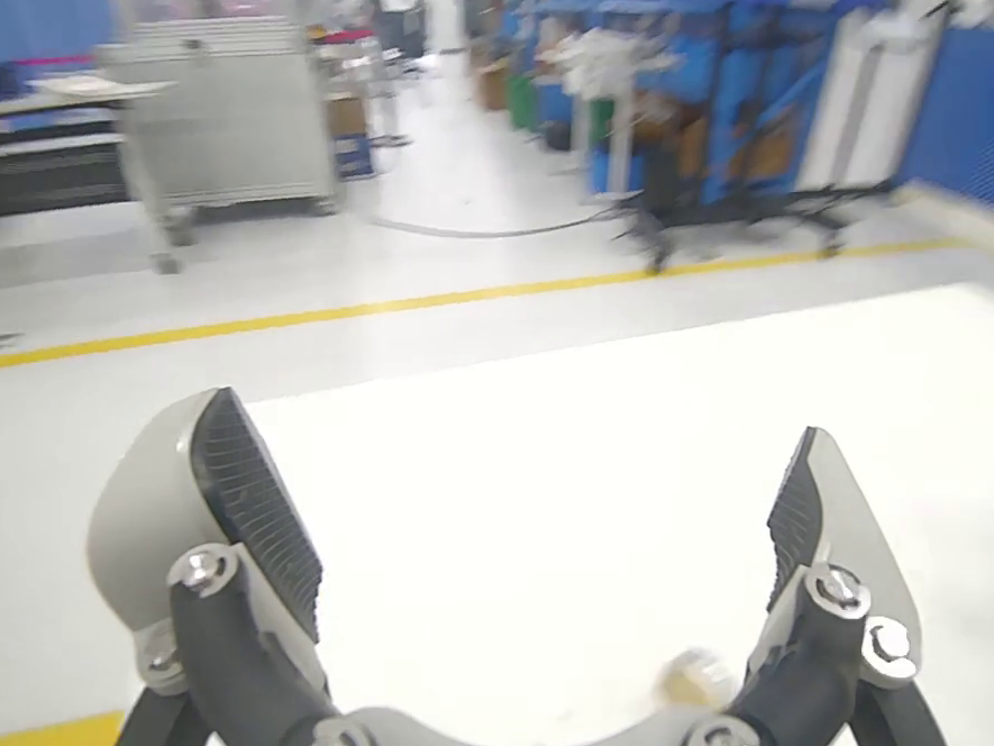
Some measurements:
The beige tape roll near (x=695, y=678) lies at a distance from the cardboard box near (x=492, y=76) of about 658 centimetres.
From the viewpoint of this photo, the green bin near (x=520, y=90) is 494 centimetres away.
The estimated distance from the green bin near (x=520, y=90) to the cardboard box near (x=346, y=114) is 212 centimetres.
